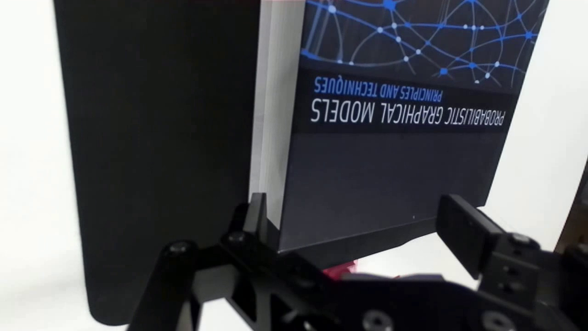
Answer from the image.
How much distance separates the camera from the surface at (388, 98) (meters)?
0.173 meters.

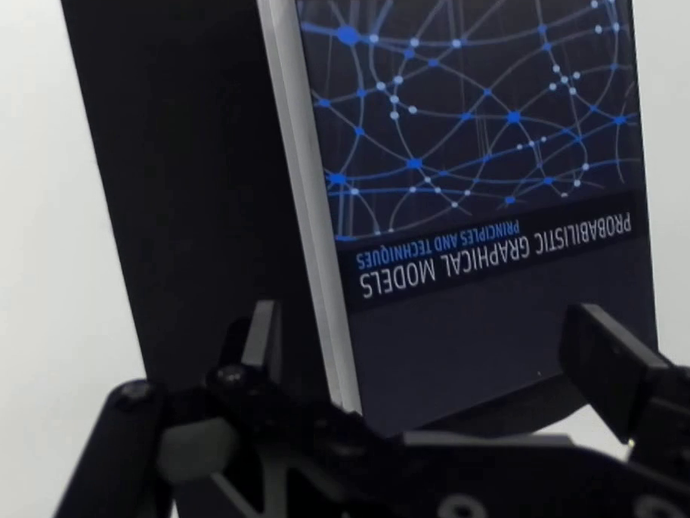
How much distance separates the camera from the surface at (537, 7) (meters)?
0.278 meters.

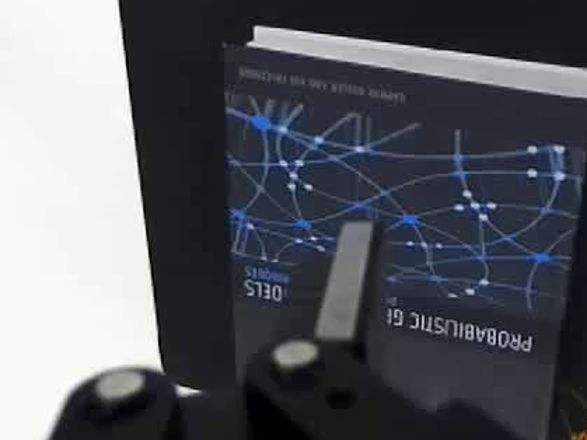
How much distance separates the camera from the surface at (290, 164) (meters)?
0.557 meters.

